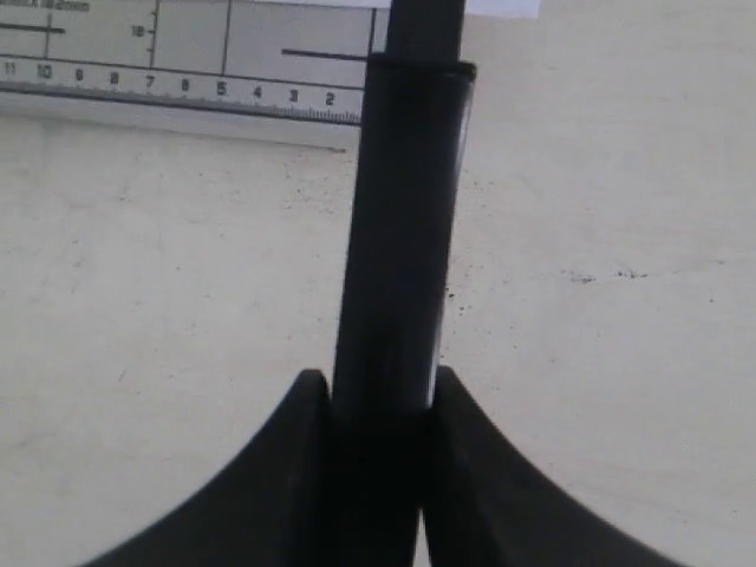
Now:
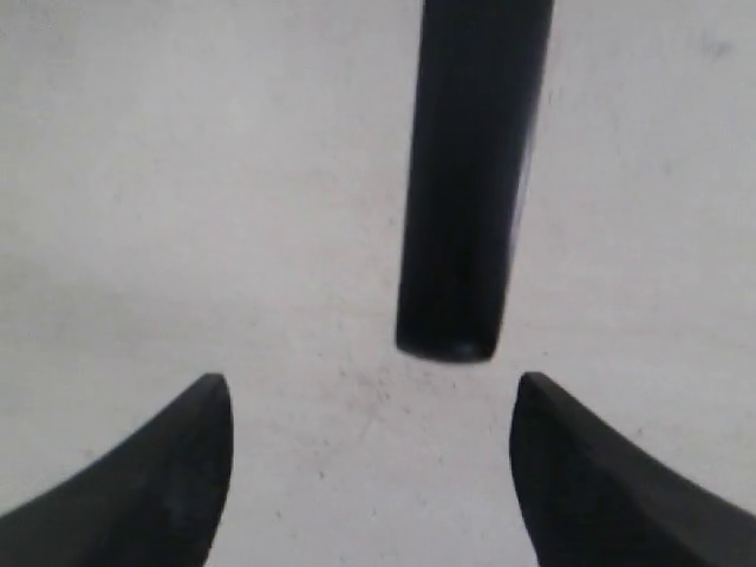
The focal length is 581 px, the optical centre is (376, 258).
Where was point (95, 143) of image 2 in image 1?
[106, 323]
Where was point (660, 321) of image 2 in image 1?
[560, 470]
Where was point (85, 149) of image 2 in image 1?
[98, 327]
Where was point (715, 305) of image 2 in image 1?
[601, 458]
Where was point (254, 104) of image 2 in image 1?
[238, 295]
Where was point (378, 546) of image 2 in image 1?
out of view
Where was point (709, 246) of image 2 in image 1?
[595, 412]
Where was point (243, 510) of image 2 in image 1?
out of view
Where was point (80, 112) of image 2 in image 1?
[95, 298]
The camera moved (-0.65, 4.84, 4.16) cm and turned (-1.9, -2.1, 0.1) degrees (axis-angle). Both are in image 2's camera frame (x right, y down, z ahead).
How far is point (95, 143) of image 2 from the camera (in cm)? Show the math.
In image 1: (106, 323)
Lens distortion: small
Corrected for the turn = (106, 323) rotated by (1.9, 2.1, -0.1) degrees = (132, 303)
Parallax in y = 303 - 143 = 160 px
Pixels from centre = 303 - 258 = 45 px
Depth = (focal length × move down - pixels from centre × move ahead) / parallax = (581 × 4.84 - 45 × 4.16) / 160 = (2812.04 - 187.2) / 160 = 2624.84 / 160 = 16.4 cm
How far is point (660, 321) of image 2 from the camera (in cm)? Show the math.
In image 1: (560, 470)
Lens distortion: small
Corrected for the turn = (560, 470) rotated by (1.9, 2.1, -0.1) degrees = (582, 451)
Parallax in y = 451 - 321 = 130 px
Pixels from centre = 451 - 258 = 193 px
Depth = (focal length × move down - pixels from centre × move ahead) / parallax = (581 × 4.84 - 193 × 4.16) / 130 = (2812.04 - 802.88) / 130 = 2009.16 / 130 = 15.5 cm
